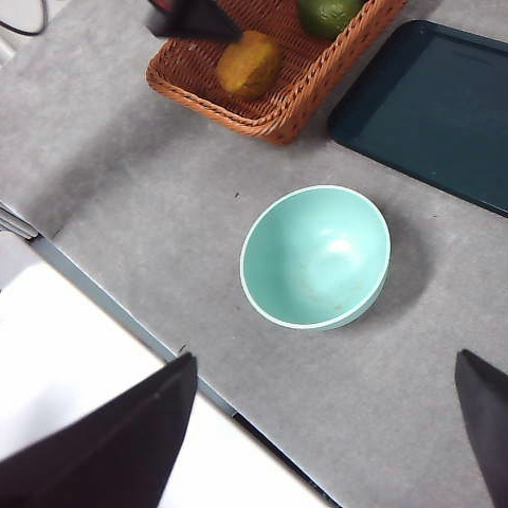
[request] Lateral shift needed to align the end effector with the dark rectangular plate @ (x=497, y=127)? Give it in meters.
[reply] 0.152 m to the right
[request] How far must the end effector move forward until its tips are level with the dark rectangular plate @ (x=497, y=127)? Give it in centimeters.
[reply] 33.2 cm
